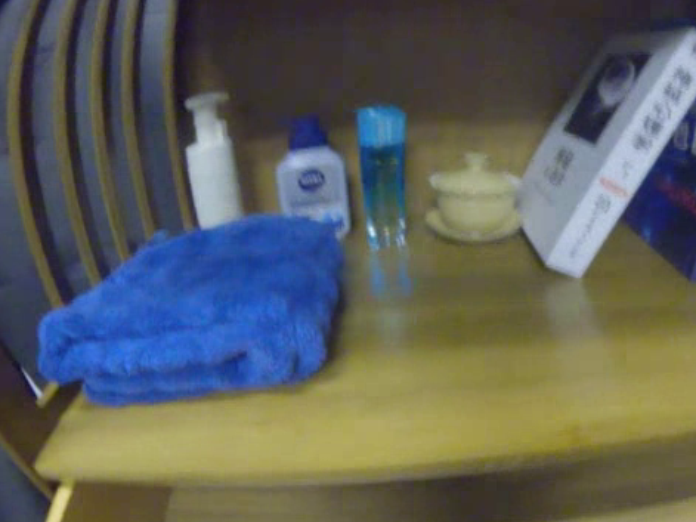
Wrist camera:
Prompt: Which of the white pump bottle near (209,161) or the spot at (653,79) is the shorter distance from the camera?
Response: I'd say the spot at (653,79).

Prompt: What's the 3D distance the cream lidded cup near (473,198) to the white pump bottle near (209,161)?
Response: Straight line: 23.9 centimeters.

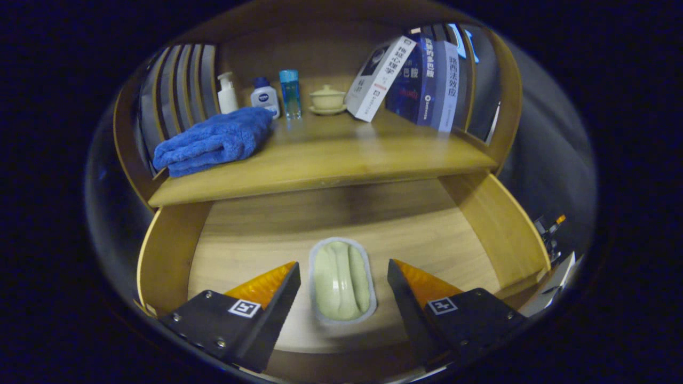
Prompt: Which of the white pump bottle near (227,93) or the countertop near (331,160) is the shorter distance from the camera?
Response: I'd say the countertop.

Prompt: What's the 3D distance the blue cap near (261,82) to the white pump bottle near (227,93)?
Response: Straight line: 8.7 centimeters.

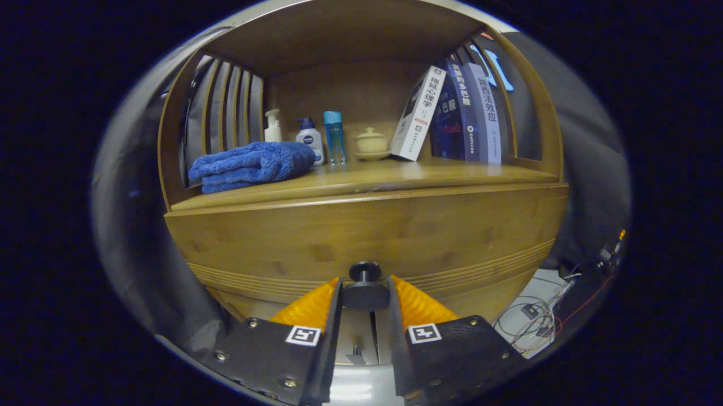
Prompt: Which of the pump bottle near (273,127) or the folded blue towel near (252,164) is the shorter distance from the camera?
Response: I'd say the folded blue towel.

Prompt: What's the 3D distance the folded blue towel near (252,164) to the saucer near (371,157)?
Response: Straight line: 24.3 centimeters.

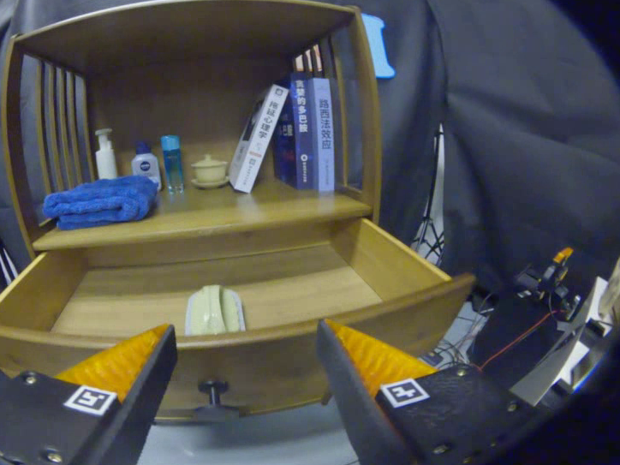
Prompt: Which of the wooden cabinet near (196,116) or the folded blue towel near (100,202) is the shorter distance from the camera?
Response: I'd say the folded blue towel.

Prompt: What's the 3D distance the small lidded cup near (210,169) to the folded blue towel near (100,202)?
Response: Straight line: 26.1 centimeters.

